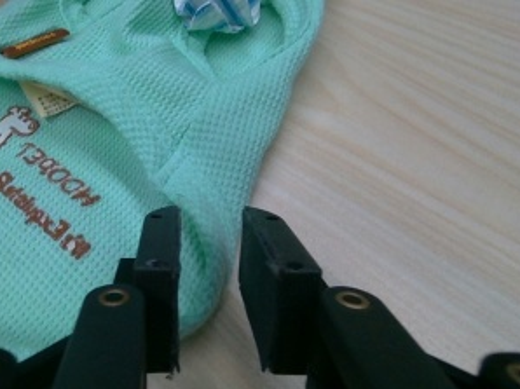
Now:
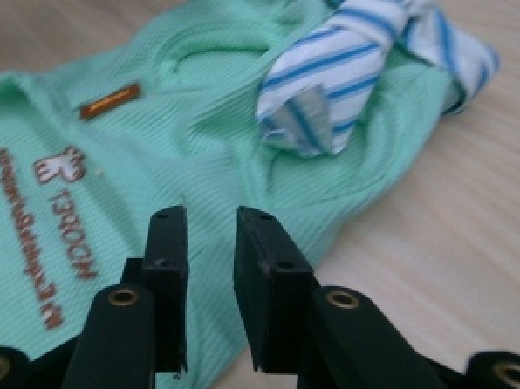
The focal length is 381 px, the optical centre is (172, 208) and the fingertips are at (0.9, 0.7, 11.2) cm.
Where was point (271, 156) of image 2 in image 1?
[202, 46]
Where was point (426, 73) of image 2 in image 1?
out of view
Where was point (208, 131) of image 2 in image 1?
[143, 31]
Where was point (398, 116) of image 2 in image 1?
out of view
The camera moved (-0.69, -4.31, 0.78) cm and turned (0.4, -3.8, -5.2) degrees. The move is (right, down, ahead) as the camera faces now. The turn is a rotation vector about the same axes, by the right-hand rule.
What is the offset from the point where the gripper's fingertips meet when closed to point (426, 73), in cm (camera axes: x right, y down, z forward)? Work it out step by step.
In image 1: out of view, so can't triangulate
Estimated depth ~ 14.6 cm
Right of the camera ~ 9.9 cm
Down from the camera ~ -5.3 cm
Offset = (right, down, depth) - fingertips = (9.9, -5.3, 14.6) - (0.9, 0.7, 11.2) = (9.0, -6.0, 3.4) cm
Would the fingertips close on that exact spot? no
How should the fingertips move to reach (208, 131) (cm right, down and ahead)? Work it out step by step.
In image 1: (143, 31)
Lens distortion: small
Without the rotation = (143, 31) rotated by (-0.4, 3.8, 5.2) degrees = (184, 34)
Disparity in y = 34 - 131 = -97 px
Pixels from centre = 34 - 208 = -174 px
Depth = (focal length * move down - pixels from centre * move ahead) / disparity = (381 * (-4.31) - (-174) * 0.78) / (-97) = (-1642.11 - (-135.72)) / (-97) = -1506.39 / (-97) = 15.5 cm
Right of the camera = (x - centre x) * depth / focal length = (208 - 172) * 15.5 / 381 = 1.5 cm
Down from the camera = (y - centre y) * depth / focal length = (131 - 208) * 15.5 / 381 = -3.1 cm
Offset = (right, down, depth) - fingertips = (1.5, -3.1, 15.5) - (0.9, 0.7, 11.2) = (0.6, -3.8, 4.3) cm
Would the fingertips close on that exact spot? no
